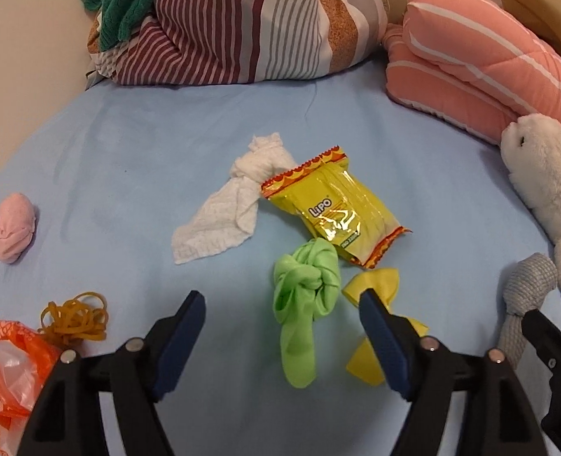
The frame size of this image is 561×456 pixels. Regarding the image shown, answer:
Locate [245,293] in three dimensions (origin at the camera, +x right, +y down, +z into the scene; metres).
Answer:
(-0.021, 0.038, 0.143)

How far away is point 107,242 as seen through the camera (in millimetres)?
160

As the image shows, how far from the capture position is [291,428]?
0.099 meters

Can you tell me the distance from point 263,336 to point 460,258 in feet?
0.494

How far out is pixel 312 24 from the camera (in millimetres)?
227

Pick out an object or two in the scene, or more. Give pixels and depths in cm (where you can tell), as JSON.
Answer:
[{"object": "light blue bed sheet", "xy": [156, 147], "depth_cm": 22.4}, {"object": "yellow Lipo snack packet", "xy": [337, 211], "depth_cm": 14.9}, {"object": "knotted green cloth", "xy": [307, 286], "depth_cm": 12.3}, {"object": "orange plastic bag", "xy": [8, 368]}, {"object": "yellow wrapper", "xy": [375, 286]}]

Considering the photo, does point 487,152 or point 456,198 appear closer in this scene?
point 456,198

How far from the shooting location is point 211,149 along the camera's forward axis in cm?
22.0

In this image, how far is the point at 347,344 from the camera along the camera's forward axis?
125 mm

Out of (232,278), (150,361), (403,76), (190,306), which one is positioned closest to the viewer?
(150,361)

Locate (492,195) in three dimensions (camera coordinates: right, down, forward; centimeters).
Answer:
(22.1, -3.4, 19.3)

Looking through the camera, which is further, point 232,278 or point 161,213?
point 161,213

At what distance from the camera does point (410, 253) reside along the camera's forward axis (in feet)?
0.515

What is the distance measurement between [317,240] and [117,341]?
137 mm

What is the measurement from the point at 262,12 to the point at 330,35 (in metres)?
0.101

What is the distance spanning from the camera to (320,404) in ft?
0.349

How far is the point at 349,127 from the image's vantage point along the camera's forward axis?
0.243 metres

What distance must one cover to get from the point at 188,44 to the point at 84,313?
33.8cm
